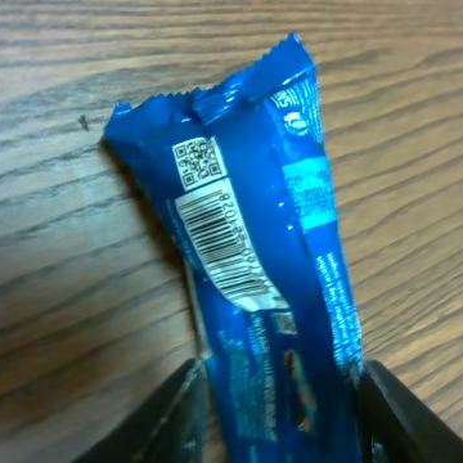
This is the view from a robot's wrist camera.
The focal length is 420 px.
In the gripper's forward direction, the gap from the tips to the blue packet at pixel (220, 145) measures 2.7 cm.
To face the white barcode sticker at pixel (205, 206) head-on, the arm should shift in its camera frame up.
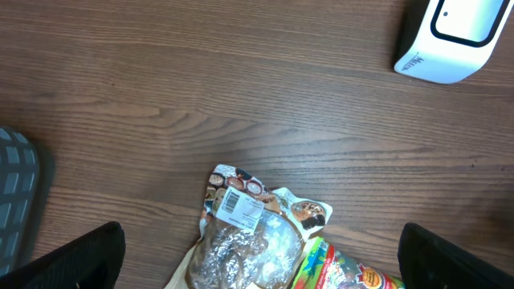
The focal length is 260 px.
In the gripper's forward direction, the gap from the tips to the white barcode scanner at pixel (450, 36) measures 25.3 cm.
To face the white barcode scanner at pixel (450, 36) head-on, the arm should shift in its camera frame up.
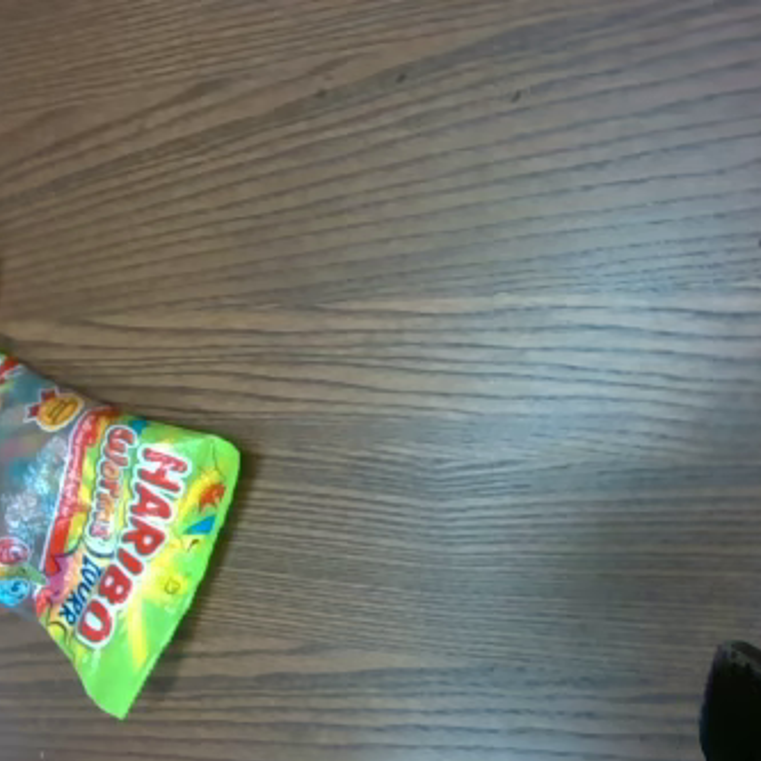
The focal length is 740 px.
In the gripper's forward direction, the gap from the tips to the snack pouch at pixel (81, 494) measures 25.0 cm.
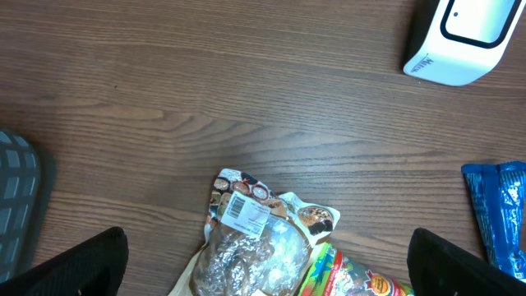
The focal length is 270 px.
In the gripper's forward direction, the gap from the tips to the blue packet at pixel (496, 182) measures 20.1 cm.
